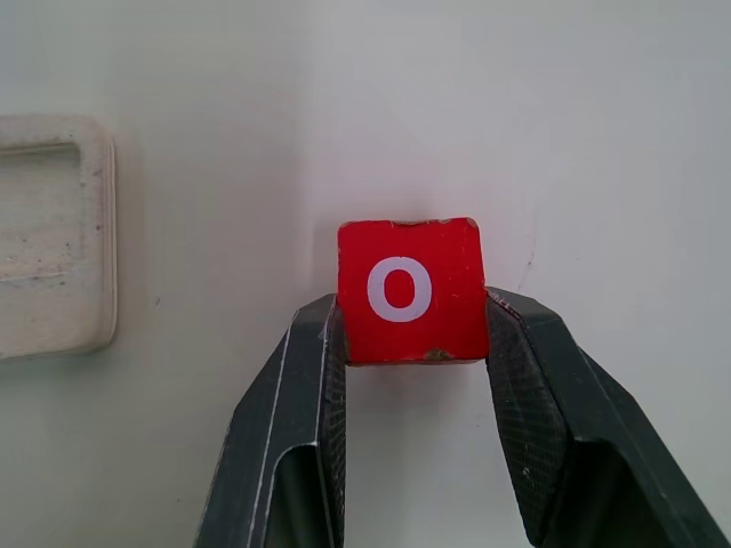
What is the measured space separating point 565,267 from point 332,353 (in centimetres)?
6.8

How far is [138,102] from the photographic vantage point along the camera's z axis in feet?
0.369

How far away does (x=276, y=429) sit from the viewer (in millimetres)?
61

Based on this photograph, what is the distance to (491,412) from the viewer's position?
10.1cm

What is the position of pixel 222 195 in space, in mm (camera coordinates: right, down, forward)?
(-34, -19, 111)

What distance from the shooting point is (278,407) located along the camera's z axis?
64mm

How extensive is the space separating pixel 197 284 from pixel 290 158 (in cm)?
3.9

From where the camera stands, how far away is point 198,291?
0.105 meters

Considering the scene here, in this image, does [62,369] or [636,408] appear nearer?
[636,408]

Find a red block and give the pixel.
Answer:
(410, 291)

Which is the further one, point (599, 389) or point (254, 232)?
point (254, 232)

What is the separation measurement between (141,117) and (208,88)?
1.8cm

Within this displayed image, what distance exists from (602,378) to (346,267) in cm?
5.3

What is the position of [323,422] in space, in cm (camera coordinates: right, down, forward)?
(-0.5, 2.1, 6.2)

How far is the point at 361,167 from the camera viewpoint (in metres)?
0.115

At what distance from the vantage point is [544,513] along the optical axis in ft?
0.213

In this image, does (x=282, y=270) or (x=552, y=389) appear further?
(x=282, y=270)

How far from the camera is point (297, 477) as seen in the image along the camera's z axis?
60mm
